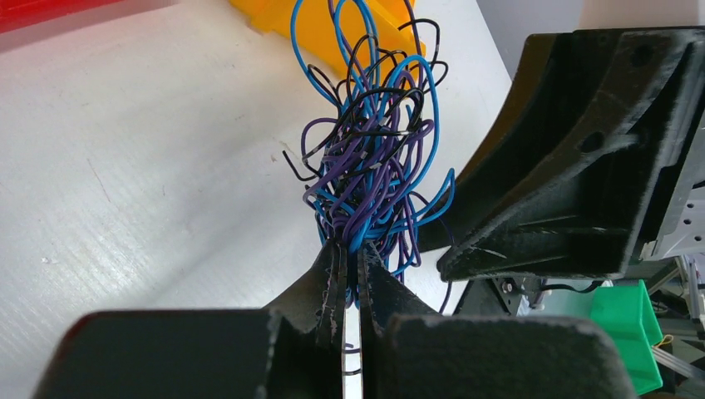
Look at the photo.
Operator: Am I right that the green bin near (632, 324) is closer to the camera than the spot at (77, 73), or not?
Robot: No.
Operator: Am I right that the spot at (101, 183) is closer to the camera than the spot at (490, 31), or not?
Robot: Yes.
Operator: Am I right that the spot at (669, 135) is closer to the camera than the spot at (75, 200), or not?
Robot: Yes.
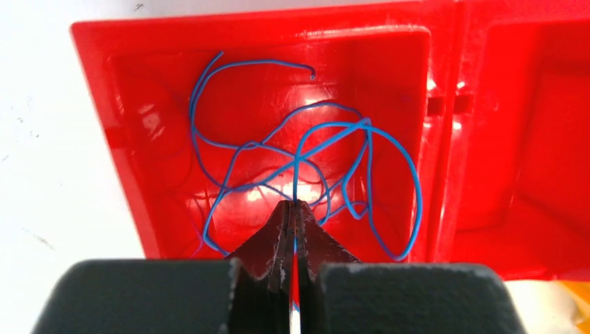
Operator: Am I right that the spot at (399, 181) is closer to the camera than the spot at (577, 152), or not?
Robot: Yes.
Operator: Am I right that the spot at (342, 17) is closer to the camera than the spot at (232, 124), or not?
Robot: Yes.
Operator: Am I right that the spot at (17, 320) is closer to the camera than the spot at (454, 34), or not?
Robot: No.
